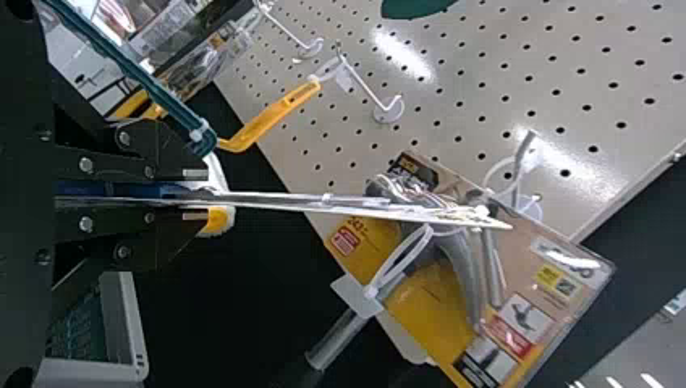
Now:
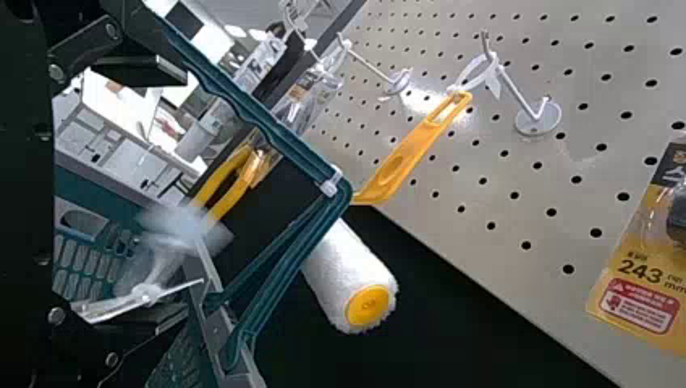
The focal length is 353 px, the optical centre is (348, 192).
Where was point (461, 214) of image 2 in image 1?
[317, 170]
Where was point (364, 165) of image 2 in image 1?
hidden
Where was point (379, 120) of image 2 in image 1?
[288, 79]
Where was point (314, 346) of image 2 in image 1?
[194, 249]
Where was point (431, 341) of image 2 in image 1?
[270, 256]
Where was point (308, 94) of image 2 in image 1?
[224, 45]
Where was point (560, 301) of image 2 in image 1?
hidden
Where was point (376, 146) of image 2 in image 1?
hidden
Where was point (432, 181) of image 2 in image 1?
[307, 141]
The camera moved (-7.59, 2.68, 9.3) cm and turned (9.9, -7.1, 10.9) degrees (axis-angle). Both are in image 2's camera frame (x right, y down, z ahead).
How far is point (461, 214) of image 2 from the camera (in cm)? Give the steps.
In image 1: (317, 170)
Lens distortion: small
With the camera's turn undone = (317, 170) rotated by (-9.9, 7.1, -10.9) degrees = (363, 233)
Parallax in x = 363 − 461 = -98 px
Pixels from centre = 363 − 348 = 15 px
Depth = (focal length × move right − pixels from centre × move ahead) ÷ parallax = (353 × (-7.59) − 15 × 9.3) ÷ (-98) = (-2679.27 − 139.5) ÷ (-98) = -2818.77 ÷ (-98) = 28.8 cm
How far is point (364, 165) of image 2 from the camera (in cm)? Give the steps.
In image 1: hidden, so can't triangulate
Depth by eye ≈ 38.1 cm
